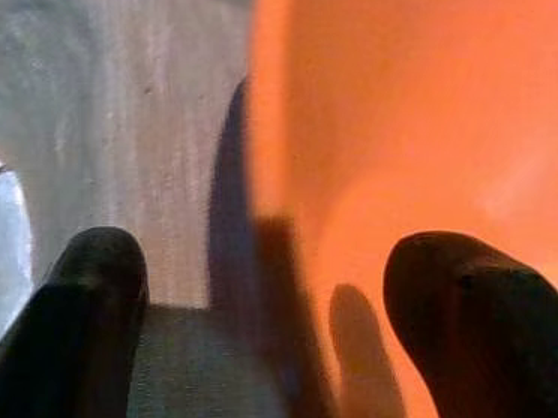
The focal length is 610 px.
1. Would you say pixel <198, 165> is behind pixel <390, 200>, depth-wise, from the camera's view?
nope
2. How far off is pixel <192, 56> from whoever took this picture? Roughly is fine. Write numbers in words.
one hundred thirty millimetres
3. How much distance separates the camera from pixel <170, 417>? Roughly is fine. Write numbers in words.
one hundred millimetres
4. distance camera pixel <207, 318>
Roughly is fine. Write numbers in words.
one hundred ten millimetres
5. Tell me the distance from the viewpoint to pixel <93, 99>. Roughly is fine. Write numbers in words.
one hundred twenty-seven millimetres
6. How far away does pixel <161, 229> sit from the point where this was shot? Roughly is fine. Write numbers in words.
one hundred eleven millimetres
